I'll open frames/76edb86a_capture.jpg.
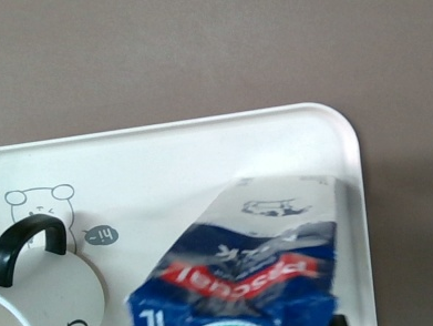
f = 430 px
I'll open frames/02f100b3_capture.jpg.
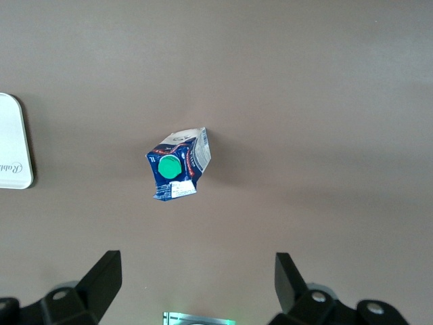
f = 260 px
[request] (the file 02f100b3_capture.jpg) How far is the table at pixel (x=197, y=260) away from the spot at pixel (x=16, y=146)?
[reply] ~49.0 centimeters
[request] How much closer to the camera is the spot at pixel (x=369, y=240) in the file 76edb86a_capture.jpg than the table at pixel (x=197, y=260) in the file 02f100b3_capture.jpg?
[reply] 35.7 centimeters
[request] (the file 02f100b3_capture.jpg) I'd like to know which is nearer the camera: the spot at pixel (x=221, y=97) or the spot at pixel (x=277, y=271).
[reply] the spot at pixel (x=277, y=271)
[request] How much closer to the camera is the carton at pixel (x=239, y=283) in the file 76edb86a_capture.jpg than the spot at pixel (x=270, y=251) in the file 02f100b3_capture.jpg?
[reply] 48.0 centimeters
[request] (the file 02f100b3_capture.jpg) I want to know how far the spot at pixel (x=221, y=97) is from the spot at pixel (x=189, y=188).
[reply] ~23.0 centimeters
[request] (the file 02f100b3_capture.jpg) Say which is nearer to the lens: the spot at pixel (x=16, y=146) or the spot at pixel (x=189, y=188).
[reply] the spot at pixel (x=189, y=188)
